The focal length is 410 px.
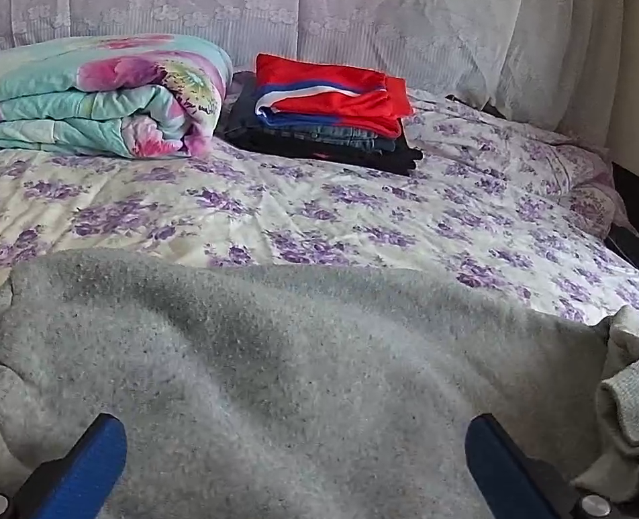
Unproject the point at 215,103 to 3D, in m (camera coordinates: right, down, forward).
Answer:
(-0.121, -0.188, 0.457)

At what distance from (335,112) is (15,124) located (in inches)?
16.60

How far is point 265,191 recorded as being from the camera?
426 mm

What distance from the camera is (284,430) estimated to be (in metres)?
0.149

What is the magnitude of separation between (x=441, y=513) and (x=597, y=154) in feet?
3.736

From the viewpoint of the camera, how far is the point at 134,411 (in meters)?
0.123

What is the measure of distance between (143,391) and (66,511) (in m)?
0.068

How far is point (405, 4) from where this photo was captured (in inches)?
29.22

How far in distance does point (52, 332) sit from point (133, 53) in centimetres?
48.1

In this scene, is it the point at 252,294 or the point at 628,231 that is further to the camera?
the point at 628,231

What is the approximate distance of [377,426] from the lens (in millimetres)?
169

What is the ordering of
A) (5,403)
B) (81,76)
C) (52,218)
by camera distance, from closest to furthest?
(5,403) → (52,218) → (81,76)

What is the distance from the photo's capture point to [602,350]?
10.36 inches

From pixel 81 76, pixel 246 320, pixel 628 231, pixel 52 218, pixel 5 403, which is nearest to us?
pixel 5 403

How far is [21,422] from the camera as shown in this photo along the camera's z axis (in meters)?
0.091

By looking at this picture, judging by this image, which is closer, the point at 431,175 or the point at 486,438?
the point at 486,438

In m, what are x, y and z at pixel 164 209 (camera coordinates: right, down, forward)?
(-0.121, -0.041, 0.308)

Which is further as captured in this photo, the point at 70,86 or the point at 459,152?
the point at 459,152

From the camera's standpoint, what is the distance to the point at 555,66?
2.776 feet

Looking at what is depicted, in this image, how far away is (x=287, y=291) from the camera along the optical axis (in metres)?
0.207

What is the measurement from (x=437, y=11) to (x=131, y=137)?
2.295 feet

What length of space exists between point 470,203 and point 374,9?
47.5cm

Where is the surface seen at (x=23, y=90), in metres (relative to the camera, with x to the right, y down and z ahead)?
(-0.335, -0.209, 0.360)
